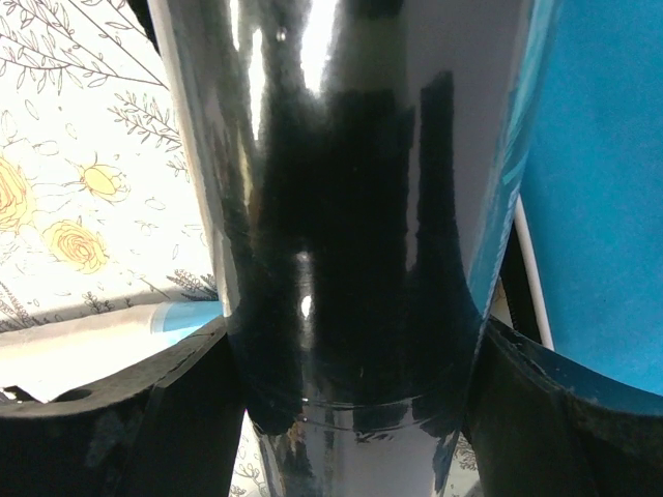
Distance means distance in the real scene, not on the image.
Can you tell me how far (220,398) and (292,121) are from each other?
0.070 meters

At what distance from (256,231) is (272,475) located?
0.076m

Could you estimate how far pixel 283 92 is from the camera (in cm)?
6.5

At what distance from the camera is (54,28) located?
6.17 inches

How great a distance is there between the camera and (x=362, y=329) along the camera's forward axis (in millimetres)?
88

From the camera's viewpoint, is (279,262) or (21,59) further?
(21,59)

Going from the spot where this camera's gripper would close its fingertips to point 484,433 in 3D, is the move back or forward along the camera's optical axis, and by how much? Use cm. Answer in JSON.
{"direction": "back", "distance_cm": 4.0}

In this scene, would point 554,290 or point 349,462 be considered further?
point 554,290

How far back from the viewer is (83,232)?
0.198 m

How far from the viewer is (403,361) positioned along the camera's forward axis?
9.4 cm

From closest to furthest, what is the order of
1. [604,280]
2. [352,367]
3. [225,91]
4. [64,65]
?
[225,91]
[352,367]
[604,280]
[64,65]

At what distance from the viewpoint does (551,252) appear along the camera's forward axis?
0.408 ft

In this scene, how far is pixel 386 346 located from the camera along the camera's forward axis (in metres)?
0.091

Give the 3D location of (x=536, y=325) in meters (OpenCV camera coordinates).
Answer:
(0.063, 0.024, 0.134)

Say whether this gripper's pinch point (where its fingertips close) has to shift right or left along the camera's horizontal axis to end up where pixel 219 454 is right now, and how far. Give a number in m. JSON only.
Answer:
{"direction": "left", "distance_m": 0.035}

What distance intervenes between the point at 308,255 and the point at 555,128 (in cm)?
7.8

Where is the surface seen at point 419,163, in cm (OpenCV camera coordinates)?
(1.4, -1.4, 7.1)

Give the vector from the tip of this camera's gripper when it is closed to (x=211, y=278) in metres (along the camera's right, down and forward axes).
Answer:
(-0.060, -0.007, 0.048)

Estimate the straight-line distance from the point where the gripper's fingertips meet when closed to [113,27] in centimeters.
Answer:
12.3

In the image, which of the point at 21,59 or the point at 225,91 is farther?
the point at 21,59

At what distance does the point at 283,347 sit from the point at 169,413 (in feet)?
0.079

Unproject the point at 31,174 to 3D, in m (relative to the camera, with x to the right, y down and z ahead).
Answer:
(-0.121, -0.030, 0.188)

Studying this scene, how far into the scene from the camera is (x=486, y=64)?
64 mm

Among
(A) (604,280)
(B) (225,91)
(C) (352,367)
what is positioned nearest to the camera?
(B) (225,91)

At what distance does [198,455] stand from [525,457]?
0.065 m

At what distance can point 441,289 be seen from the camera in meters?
0.087
